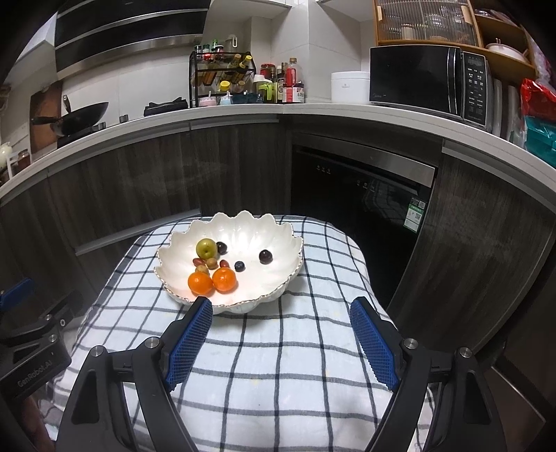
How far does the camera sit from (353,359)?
0.259m

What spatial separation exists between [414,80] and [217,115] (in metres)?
0.679

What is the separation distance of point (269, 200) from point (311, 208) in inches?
8.26

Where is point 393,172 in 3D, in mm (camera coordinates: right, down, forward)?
(290, -174, 485)

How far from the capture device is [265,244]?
0.482 metres

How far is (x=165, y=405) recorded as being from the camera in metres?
0.043

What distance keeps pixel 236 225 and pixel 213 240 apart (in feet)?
0.261

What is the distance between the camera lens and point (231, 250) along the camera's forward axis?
48.3 cm

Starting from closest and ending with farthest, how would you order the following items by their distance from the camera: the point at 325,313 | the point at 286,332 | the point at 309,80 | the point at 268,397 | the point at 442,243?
1. the point at 268,397
2. the point at 286,332
3. the point at 325,313
4. the point at 442,243
5. the point at 309,80

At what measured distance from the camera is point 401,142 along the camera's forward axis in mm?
432

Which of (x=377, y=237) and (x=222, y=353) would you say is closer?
(x=222, y=353)

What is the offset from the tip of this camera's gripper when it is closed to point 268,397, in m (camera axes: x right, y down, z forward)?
(-0.018, 0.165, 0.090)

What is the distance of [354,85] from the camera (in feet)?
2.280

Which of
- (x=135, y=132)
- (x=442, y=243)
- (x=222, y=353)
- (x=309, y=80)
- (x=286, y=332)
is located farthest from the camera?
(x=309, y=80)

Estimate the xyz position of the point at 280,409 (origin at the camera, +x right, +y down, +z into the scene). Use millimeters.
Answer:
(-1, 211, 204)

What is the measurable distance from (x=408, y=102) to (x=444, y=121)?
11.87 inches

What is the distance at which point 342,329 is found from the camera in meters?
0.308

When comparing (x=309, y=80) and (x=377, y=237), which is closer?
(x=377, y=237)

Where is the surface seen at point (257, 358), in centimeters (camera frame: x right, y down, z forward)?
(-3.4, 17.0, 27.2)

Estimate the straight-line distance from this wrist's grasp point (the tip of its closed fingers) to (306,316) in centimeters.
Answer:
22.9

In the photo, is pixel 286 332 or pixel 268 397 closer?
pixel 268 397

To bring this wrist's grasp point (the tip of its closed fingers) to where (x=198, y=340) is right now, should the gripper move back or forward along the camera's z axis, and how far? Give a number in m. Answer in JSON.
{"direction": "back", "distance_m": 0.039}

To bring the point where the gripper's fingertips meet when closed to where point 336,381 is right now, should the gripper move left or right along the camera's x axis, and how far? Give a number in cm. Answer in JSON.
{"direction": "right", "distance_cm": 7.3}

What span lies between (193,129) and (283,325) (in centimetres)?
68.9

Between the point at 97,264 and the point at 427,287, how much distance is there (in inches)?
45.80

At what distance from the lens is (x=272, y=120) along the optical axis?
30.54 inches

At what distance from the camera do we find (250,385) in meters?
0.234
